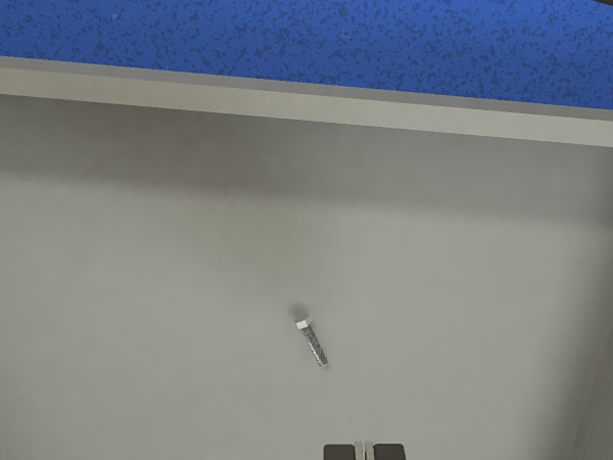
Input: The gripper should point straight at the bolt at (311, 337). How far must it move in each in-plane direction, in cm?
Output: 1.7 cm left; 1.0 cm up
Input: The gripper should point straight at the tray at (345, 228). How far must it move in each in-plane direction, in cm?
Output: 0.4 cm left; 5.3 cm up
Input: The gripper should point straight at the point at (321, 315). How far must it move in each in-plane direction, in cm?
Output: 1.3 cm left; 1.7 cm up
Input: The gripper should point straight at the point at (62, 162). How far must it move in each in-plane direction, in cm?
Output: 10.3 cm left; 7.8 cm up
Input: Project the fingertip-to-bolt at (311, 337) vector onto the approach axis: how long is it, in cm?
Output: 5.1 cm
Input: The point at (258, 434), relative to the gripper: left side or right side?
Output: left
